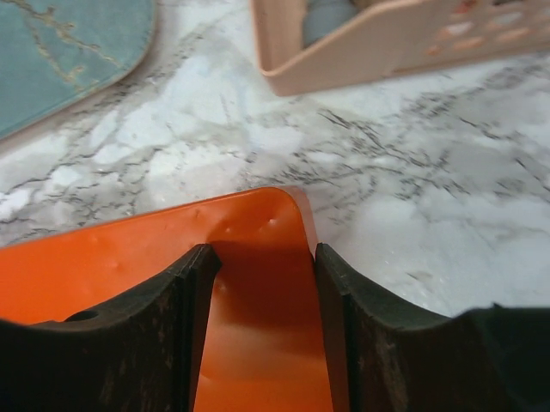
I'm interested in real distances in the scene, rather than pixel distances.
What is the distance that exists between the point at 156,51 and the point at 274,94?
82mm

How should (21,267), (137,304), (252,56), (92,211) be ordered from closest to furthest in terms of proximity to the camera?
(137,304), (21,267), (252,56), (92,211)

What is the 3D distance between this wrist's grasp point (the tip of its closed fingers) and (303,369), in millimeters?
56

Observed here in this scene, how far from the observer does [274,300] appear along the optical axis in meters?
0.148

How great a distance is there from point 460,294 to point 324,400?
0.105 metres

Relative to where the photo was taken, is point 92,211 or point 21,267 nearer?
point 21,267

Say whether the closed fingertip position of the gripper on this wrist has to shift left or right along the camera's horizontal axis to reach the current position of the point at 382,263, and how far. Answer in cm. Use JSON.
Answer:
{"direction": "right", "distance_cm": 6.9}

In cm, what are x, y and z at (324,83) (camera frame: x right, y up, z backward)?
(2.6, 7.0, -18.8)

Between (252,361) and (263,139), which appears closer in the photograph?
(252,361)

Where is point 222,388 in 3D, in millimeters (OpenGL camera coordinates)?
(-26, -85, -158)

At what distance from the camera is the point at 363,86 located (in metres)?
0.197

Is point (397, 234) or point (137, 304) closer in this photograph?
point (137, 304)

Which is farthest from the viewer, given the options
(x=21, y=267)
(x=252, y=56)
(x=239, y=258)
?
(x=252, y=56)

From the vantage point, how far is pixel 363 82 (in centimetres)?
19.7

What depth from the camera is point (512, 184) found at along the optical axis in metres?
0.189

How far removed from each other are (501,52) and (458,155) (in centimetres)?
5.7

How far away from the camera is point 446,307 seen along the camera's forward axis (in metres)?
0.200

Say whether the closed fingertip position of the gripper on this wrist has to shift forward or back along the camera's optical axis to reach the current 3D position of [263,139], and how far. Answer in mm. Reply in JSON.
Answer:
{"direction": "forward", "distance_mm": 60}

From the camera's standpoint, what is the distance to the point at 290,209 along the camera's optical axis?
0.478ft

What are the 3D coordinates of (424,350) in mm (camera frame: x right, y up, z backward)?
(19, -19, -44)

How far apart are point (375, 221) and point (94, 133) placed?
0.633ft

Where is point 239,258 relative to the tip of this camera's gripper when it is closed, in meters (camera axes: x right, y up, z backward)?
(-0.011, -0.003, -0.001)

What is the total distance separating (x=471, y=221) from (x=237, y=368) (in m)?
0.152

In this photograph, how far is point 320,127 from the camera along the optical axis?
0.666ft

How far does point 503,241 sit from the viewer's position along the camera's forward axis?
0.192 metres

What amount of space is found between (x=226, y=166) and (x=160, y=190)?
4.8cm

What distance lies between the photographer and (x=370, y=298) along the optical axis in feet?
0.277
